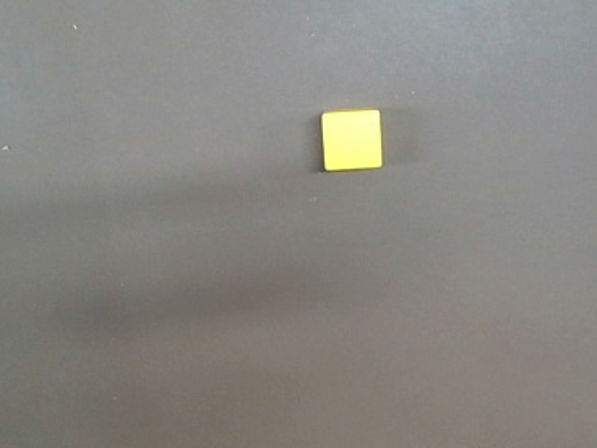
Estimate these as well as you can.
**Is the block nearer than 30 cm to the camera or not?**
no

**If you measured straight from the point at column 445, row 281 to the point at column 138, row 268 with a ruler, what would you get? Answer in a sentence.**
As the crow flies, the point at column 445, row 281 to the point at column 138, row 268 is 30.4 cm.

